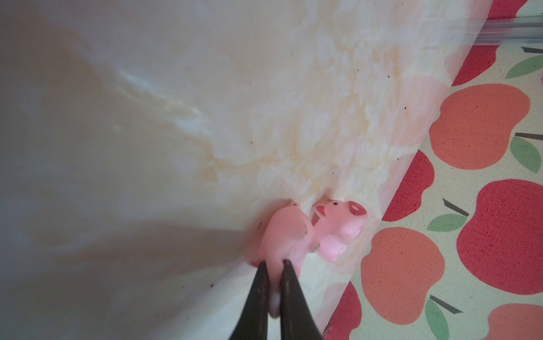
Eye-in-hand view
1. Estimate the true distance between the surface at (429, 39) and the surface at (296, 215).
21.2 centimetres
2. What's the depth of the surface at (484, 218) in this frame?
36.3 centimetres
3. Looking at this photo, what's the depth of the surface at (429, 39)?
18.4 centimetres
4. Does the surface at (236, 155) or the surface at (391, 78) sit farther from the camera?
The surface at (391, 78)
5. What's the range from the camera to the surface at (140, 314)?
6.9 centimetres
